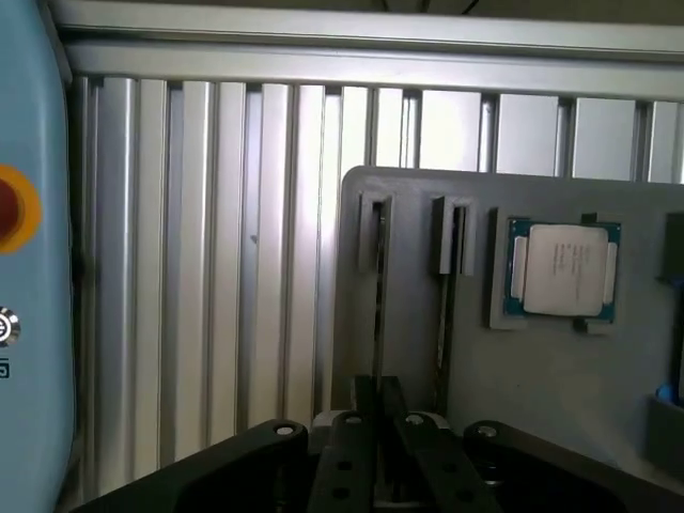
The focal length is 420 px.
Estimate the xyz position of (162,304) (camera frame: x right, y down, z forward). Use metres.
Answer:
(-0.092, 0.022, 0.217)

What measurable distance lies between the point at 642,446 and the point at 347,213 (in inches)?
7.55

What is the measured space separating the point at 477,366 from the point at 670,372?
0.099 m

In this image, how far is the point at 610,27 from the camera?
0.211m

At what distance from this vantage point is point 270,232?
0.217m

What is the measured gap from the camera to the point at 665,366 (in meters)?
0.211

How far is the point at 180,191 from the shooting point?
217mm

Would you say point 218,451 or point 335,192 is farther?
point 335,192

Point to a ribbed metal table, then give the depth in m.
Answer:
[215,268], 0.218 m

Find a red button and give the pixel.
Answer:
[8, 210]

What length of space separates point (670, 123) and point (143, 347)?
296mm

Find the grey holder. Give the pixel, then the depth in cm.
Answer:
[556,397], 21.1 cm

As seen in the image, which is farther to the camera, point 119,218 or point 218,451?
point 119,218

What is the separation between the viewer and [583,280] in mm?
195

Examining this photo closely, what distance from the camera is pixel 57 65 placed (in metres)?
0.178

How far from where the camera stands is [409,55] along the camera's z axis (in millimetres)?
216

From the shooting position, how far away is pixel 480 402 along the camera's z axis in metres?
0.211

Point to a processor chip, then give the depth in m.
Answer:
(563,270), 0.195 m

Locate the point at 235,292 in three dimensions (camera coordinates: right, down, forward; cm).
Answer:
(-5.5, 1.6, 21.8)

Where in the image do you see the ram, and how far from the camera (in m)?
[379,282], 0.205 m

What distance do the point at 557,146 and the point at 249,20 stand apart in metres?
0.169
